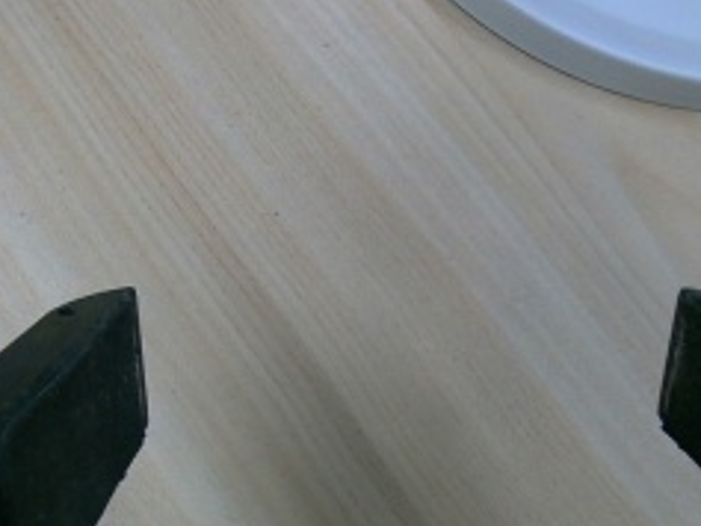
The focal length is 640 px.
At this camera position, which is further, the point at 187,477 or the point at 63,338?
the point at 187,477

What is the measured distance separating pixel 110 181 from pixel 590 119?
0.120 m

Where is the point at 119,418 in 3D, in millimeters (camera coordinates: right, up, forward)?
(-31, -21, 87)

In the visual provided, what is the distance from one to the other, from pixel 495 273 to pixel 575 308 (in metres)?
0.021

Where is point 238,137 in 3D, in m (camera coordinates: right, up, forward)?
(-0.027, 0.031, 0.158)

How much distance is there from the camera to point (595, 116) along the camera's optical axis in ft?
0.543

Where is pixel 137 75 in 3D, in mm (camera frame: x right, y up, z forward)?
(-53, 46, 160)

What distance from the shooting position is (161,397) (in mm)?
141

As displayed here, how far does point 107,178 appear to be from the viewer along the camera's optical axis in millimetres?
153

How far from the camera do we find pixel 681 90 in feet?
0.530

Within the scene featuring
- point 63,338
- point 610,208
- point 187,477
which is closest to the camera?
point 63,338

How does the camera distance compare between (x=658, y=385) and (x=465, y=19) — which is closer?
(x=658, y=385)

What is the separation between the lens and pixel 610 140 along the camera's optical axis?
164mm

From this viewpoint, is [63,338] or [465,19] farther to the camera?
[465,19]

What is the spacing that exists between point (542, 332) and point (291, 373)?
0.059 meters

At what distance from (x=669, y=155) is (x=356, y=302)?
0.089 m

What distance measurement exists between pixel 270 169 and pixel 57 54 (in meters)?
0.061

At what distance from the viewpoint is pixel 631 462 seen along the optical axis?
14.4 centimetres

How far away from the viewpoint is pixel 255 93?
0.161 m

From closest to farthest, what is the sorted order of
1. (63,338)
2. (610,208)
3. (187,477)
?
(63,338) → (187,477) → (610,208)

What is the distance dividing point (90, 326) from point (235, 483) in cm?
6.9

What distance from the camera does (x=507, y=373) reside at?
0.147m

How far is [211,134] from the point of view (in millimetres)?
157
